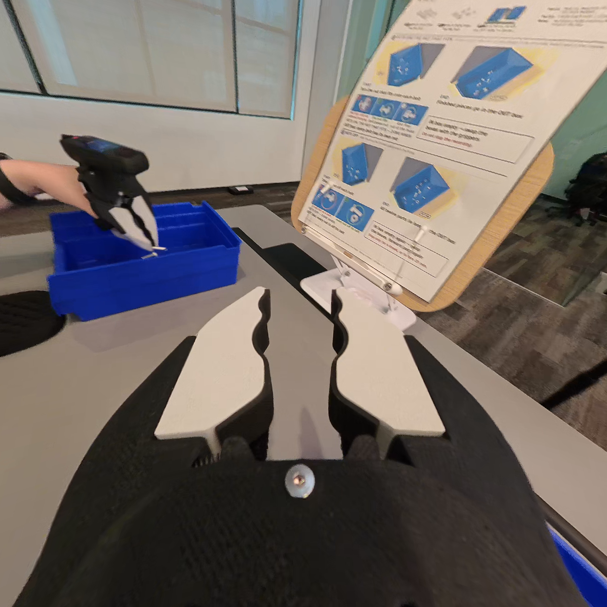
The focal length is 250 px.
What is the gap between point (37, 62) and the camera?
5.863 feet

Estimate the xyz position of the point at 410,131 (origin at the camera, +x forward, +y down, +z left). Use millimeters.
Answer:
(353, -239, -149)

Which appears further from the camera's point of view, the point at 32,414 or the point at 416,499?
the point at 32,414

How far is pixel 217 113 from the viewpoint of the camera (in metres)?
2.581

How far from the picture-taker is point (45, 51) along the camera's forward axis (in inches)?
70.28

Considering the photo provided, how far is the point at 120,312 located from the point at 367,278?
1.381ft

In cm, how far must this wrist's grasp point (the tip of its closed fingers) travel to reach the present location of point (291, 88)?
371.8

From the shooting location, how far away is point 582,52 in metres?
0.259

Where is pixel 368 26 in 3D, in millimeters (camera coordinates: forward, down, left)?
(2649, -2879, -679)

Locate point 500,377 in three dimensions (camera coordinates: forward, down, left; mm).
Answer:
(450, 132, -348)

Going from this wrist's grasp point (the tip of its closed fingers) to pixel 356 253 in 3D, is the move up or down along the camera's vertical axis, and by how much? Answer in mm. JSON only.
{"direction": "up", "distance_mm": 74}

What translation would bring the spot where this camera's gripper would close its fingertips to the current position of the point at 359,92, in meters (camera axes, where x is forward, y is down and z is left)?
(0.258, -0.328, -0.090)

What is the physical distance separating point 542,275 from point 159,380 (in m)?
3.384

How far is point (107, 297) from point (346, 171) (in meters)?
0.438

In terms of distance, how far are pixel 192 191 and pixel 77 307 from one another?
9.621 ft

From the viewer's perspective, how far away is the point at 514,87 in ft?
0.942

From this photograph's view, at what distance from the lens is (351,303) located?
113 millimetres

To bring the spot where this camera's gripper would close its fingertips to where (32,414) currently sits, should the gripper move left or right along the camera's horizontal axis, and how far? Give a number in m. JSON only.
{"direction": "left", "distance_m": 0.323}

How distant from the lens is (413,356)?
0.279 ft

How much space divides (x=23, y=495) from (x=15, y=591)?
7.6cm

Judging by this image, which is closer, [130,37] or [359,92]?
[359,92]

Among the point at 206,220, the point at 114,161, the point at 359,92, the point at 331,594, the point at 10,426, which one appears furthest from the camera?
the point at 206,220

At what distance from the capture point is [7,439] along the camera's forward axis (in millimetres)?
283

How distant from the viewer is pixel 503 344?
1.616 m

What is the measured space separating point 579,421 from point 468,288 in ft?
3.581

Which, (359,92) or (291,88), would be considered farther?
(291,88)

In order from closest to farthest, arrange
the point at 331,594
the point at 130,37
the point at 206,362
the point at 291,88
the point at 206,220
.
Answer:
the point at 331,594 → the point at 206,362 → the point at 206,220 → the point at 130,37 → the point at 291,88
